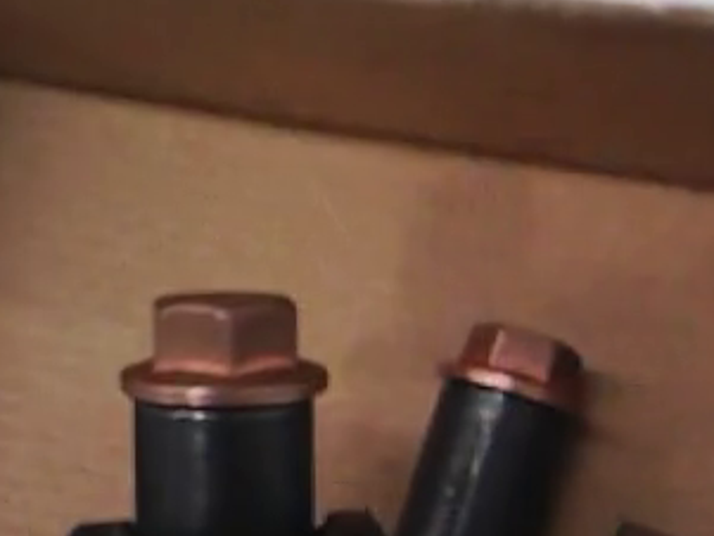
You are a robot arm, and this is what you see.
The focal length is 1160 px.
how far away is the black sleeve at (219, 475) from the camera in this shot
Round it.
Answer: roughly 0.11 m
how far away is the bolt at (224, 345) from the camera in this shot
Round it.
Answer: roughly 0.11 m
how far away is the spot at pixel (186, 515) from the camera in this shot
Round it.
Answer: roughly 0.11 m
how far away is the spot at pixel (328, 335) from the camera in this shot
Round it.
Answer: roughly 0.20 m
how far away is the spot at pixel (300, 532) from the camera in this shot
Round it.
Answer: roughly 0.11 m
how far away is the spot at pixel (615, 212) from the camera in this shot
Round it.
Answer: roughly 0.21 m
